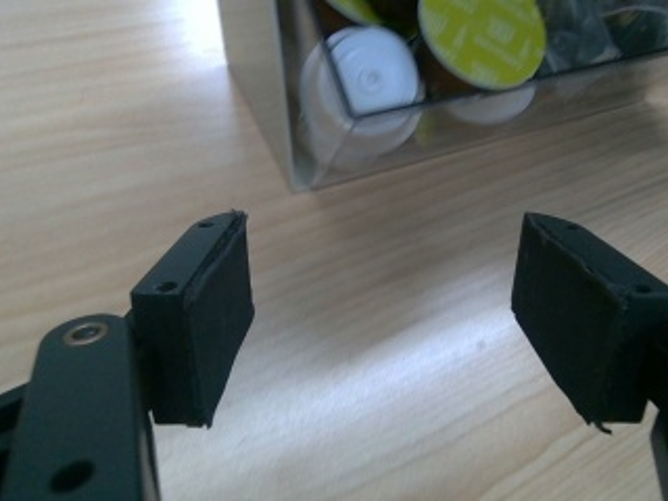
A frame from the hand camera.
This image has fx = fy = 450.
- The surface at (21,284) further away than the surface at (220,345)?
- Yes
- The surface at (623,454) further away than the surface at (495,203)?
- No
- The surface at (291,276) further away than the surface at (387,451)?
- Yes
- Need depth of the surface at (301,366) from the camera. Use centimeters.
- Approximately 18.0 cm
- The surface at (387,451) from the surface at (301,366), distance (centimeters)?
- Approximately 4.5 cm
- How far is the surface at (220,345) to the surface at (21,284) (centimeters)?
- Approximately 15.8 cm
- Between the surface at (495,203) and the surface at (291,276), what's the distance (centimeters)?
- Approximately 11.6 cm
